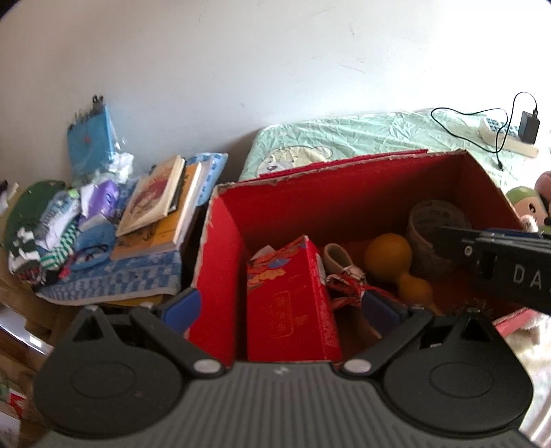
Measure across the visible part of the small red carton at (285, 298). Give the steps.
Real size ≈ 8.4 cm
Edges: (246, 299), (329, 298)
Size in the image = sqrt((329 - 246)^2 + (299 - 298)^2) = 83 px
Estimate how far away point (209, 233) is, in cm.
22.9
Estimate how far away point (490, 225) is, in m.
0.20
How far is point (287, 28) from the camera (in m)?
0.43
